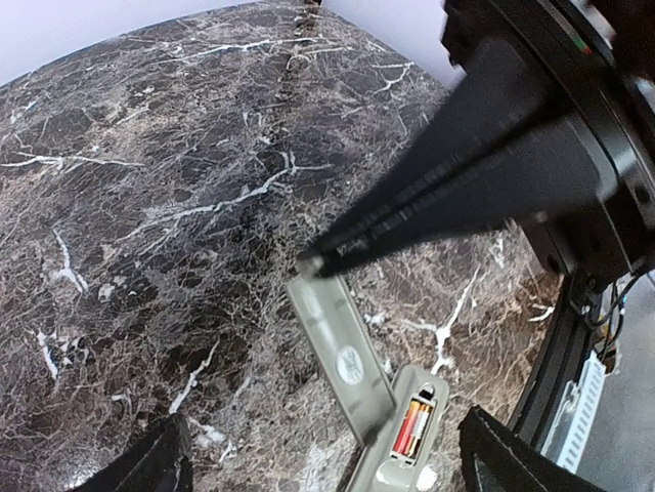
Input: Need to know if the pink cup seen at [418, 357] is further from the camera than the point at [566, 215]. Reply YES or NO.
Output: I can't find the pink cup in this picture.
Input: Next, the distance between the point at [29, 334] and the remote control seen at [404, 455]. In inches, please. Round it. Tell me briefly.
Output: The distance is about 12 inches.
Input: Where in the image can you see any reddish batteries?
Output: [408, 425]
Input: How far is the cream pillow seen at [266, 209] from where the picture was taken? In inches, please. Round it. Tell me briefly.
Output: There isn't a cream pillow in this view.
